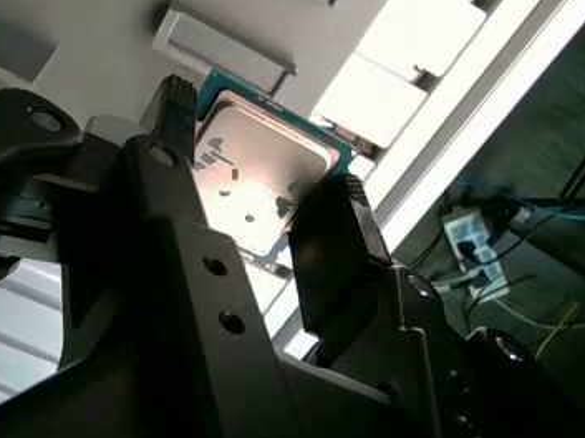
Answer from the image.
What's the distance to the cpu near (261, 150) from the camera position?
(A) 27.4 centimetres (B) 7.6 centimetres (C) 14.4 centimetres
(C) 14.4 centimetres

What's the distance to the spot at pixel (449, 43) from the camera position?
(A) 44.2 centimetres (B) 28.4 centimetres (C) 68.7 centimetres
(B) 28.4 centimetres

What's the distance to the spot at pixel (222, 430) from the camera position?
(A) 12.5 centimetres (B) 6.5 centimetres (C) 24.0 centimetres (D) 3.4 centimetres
(B) 6.5 centimetres

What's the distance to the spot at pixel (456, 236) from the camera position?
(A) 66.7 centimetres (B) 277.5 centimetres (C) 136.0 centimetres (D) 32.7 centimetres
(C) 136.0 centimetres

